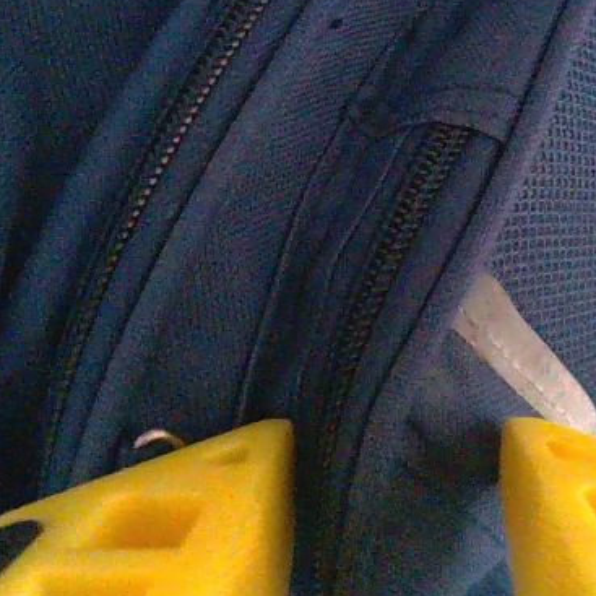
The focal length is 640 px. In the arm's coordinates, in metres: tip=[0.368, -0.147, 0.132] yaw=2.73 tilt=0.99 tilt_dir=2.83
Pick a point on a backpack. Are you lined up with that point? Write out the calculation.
Backpack: at (228, 93)
Going straight down, the gripper lands at: (401, 447)
Error right in the image ≈ -0.005 m
Error up in the image ≈ 0.051 m
Image right, in the arm's axes = (cos(yaw), sin(yaw)) = (cos(2.73), sin(2.73)) = (-0.916, 0.400)
Image up, in the arm's axes = (-sin(yaw), cos(yaw)) = (-0.400, -0.916)
Move = error right * image right + error up * image up = -0.005 * (-0.916, 0.400) + 0.051 * (-0.400, -0.916) = (-0.016, -0.049) m
New position = tip + move = (0.368, -0.147) + (-0.016, -0.049) = (0.352, -0.196) m
Length of the move = sqrt((-0.016)^2 + (-0.049)^2) = 0.052 m
Lined up (within 0.02 m)? 0.052 >= 0.02, so no
